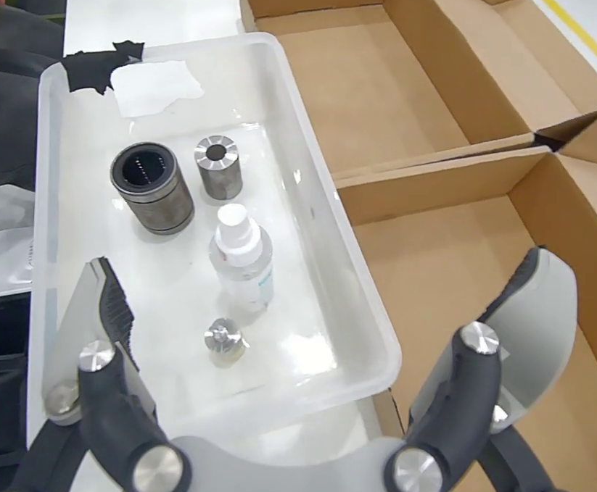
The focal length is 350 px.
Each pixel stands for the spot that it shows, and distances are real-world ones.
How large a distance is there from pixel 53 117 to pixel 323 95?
26.7cm

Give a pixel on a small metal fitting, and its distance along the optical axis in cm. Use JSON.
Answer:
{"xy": [225, 340], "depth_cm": 25.9}

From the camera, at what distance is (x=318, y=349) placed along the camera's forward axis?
0.287 meters

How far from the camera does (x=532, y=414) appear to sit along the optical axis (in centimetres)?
26.9

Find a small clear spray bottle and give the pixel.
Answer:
(240, 263)

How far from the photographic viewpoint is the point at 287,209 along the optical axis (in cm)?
33.8

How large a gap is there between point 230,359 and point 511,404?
0.759ft

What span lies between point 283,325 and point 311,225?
87mm

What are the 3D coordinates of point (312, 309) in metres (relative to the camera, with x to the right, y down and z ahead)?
(0.009, 0.055, 0.300)

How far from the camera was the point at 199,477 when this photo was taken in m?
0.059

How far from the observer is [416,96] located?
0.404 metres

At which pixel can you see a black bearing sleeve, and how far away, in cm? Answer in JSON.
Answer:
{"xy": [152, 186], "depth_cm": 26.3}

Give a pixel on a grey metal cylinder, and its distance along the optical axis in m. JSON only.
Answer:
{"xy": [217, 164], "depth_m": 0.296}

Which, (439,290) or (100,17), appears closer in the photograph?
(439,290)

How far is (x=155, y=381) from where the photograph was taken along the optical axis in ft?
0.894

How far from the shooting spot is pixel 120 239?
12.48 inches

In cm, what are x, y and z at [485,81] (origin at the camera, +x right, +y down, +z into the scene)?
(19.0, -16.9, 34.1)

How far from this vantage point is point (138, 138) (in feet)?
1.171

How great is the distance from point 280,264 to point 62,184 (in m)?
0.181

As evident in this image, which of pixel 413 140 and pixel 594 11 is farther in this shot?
pixel 594 11

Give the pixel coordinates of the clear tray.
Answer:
(302, 114)

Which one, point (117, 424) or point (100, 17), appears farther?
point (100, 17)
